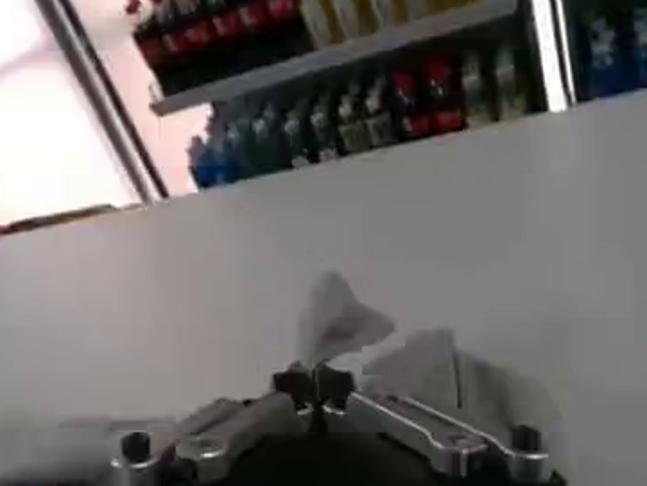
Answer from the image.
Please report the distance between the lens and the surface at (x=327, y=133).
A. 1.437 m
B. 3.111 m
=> A. 1.437 m
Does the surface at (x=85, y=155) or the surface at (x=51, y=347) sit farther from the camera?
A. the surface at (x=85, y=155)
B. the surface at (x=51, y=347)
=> A. the surface at (x=85, y=155)
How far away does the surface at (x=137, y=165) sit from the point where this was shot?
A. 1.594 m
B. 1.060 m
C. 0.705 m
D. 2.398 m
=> D. 2.398 m
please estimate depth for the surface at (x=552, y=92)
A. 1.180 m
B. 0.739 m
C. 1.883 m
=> A. 1.180 m
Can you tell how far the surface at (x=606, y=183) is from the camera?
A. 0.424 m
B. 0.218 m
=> A. 0.424 m
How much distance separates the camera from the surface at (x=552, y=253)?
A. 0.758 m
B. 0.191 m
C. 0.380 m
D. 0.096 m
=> C. 0.380 m
